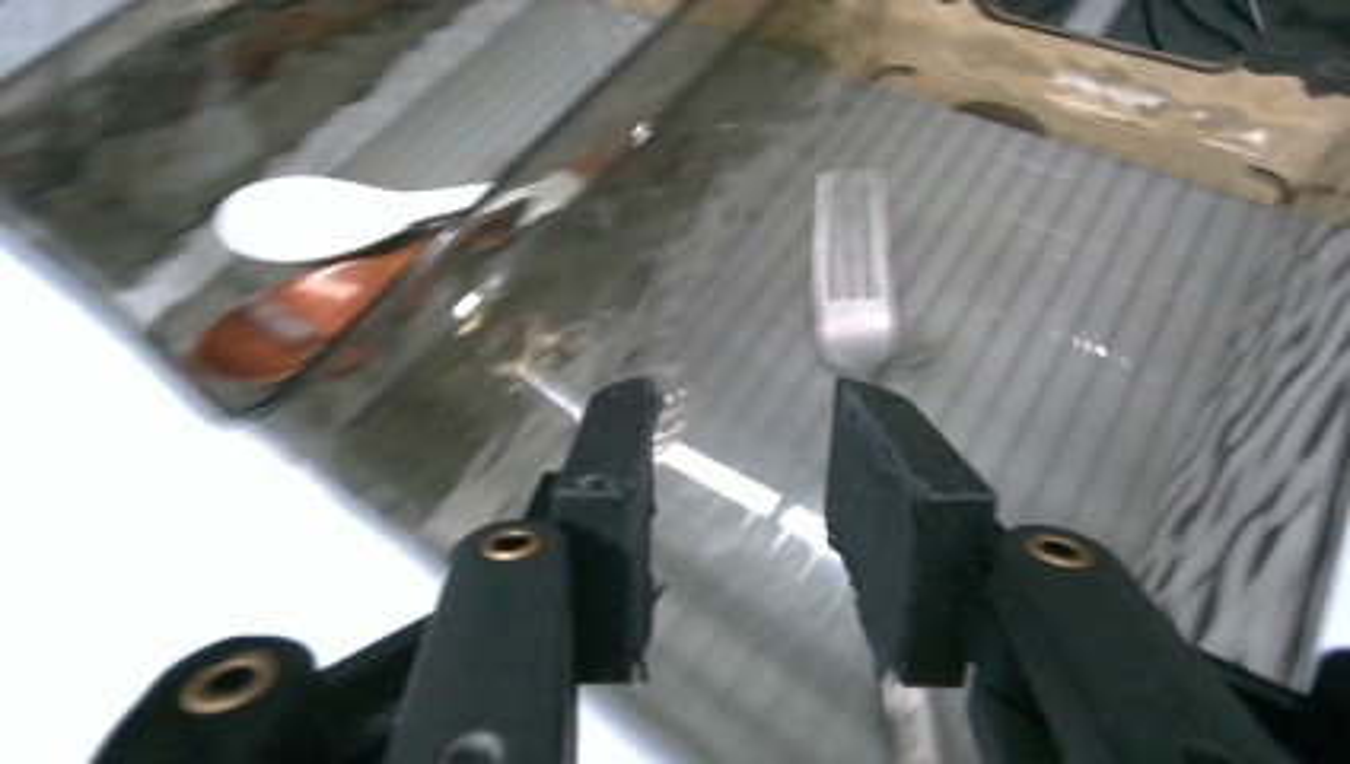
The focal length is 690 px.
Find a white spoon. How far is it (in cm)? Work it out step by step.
Location: (297, 218)
Endpoints: (214, 219), (434, 219)
Size in pixels = 434 − 214 = 220 px
Physical size ≈ 8.4 cm
Depth = focal length × physical size / size in pixels = 690 × 8.4 / 220 = 26.3 cm
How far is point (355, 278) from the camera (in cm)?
24.1
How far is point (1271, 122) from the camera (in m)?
0.223
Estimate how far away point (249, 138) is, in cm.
28.6
